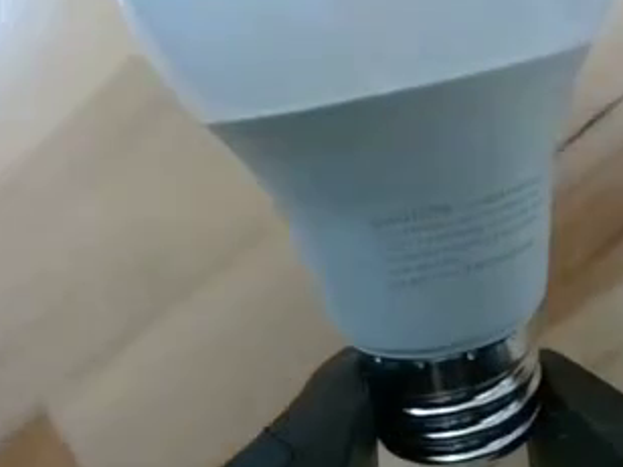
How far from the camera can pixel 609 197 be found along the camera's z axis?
0.365 feet

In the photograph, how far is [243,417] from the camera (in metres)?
0.13

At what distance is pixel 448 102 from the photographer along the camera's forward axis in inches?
2.43

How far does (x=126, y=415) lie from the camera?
0.14 metres

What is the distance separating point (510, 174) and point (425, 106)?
1.4 centimetres

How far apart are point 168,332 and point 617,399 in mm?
89

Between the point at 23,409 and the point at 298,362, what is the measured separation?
2.47 inches

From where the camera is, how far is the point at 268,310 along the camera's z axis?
0.13 metres

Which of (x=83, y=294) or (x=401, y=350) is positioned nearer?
(x=401, y=350)

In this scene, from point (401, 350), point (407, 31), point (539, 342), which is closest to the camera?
point (407, 31)

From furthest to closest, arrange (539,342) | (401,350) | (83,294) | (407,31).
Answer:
(83,294) → (539,342) → (401,350) → (407,31)

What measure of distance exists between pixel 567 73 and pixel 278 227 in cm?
7.3

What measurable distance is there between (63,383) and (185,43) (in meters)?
0.10

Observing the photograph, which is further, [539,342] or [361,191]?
[539,342]

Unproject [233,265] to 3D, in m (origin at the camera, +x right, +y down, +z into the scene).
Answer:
(-0.015, 0.006, 0.132)

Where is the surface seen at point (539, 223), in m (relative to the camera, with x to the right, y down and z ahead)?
(0.028, -0.001, 0.077)

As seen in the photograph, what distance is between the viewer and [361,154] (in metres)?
0.07

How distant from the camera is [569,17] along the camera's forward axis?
0.06 m

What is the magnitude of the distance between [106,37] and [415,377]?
0.10 m

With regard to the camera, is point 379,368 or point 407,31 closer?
point 407,31

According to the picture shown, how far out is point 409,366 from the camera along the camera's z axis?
3.19 inches

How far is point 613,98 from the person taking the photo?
0.11 metres

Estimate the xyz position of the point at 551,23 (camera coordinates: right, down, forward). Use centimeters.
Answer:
(2.3, -2.0, 6.2)
